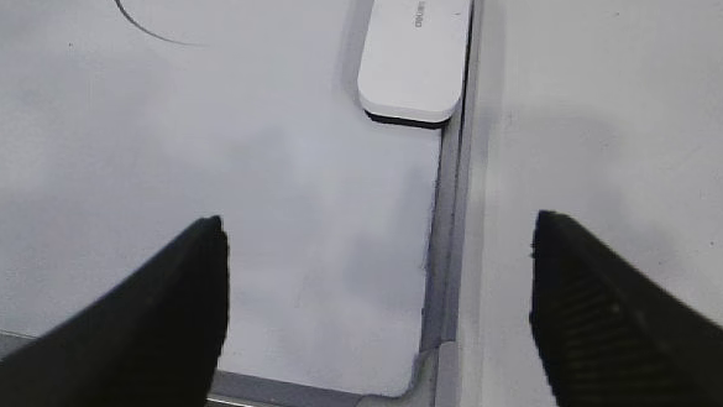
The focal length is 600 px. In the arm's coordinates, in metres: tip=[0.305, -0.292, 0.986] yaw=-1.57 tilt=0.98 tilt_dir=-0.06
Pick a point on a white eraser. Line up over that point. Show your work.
White eraser: pixel (410, 81)
Where the gripper would land: (338, 389)
Error right in the image ≈ 0.038 m
Error up in the image ≈ 0.167 m
Image right, in the arm's axes = (cos(yaw), sin(yaw)) = (cos(-1.57), sin(-1.57)) = (0.001, -1.000)
Image up, in the arm's axes = (-sin(yaw), cos(yaw)) = (1.000, 0.001)
Move = error right × image right + error up × image up = 0.038 × (0.001, -1.000) + 0.167 × (1.000, 0.001) = (0.167, -0.038) m
New position = tip + move = (0.305, -0.292) + (0.167, -0.038) = (0.472, -0.330) m
Length of the move = √(0.167² + (-0.038)²) = 0.171 m
Lined up before moving (within 0.02 m)? 0.171 ≥ 0.02, so no
